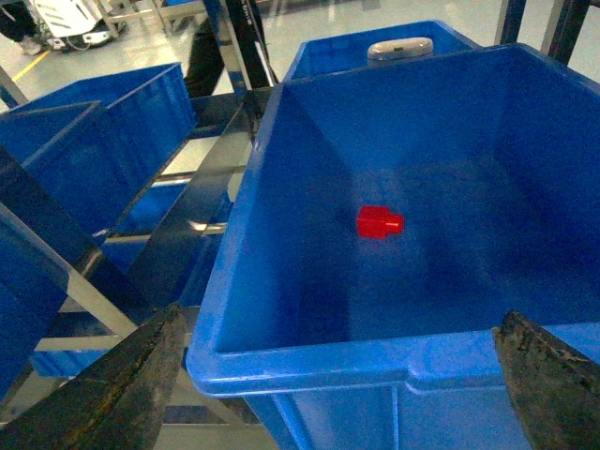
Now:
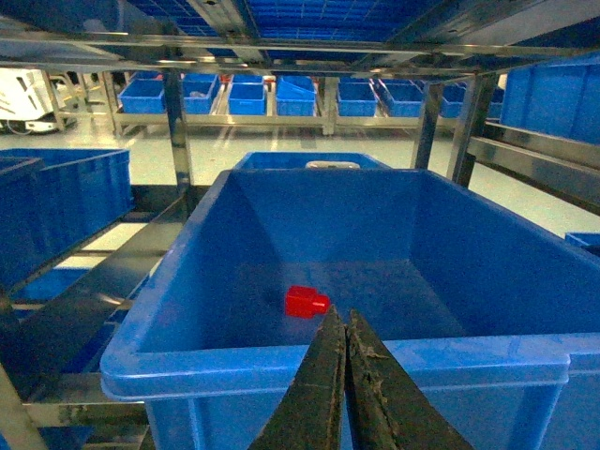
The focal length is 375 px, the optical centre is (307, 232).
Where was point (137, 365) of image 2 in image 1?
[217, 367]
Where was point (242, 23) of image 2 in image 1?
out of view
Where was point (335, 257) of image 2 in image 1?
[408, 162]
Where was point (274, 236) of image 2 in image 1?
[340, 148]
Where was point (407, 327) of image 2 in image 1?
[490, 241]
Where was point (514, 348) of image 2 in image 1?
out of view
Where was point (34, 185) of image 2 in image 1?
[103, 129]
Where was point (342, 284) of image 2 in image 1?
[417, 194]
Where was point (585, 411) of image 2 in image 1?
out of view
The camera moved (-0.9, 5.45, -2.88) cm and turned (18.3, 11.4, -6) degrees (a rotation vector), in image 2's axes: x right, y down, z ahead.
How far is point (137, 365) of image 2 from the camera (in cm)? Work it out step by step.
In image 1: (217, 367)
Lens distortion: small
Corrected for the turn = (217, 367) rotated by (-18.3, -11.4, 6) degrees = (79, 528)
Shift in y = 528 - 365 = 163 px
Pixels from centre = 528 - 232 = 296 px
Depth = (focal length * move down - pixels from centre * move ahead) / shift = (375 * 5.45 - 296 * (-2.88)) / 163 = (2043.75 - (-852.48)) / 163 = 2896.23 / 163 = 17.8 cm
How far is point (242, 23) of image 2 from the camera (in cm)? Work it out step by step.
In image 1: out of view, so can't triangulate
Depth by eye ≈ 40.1 cm
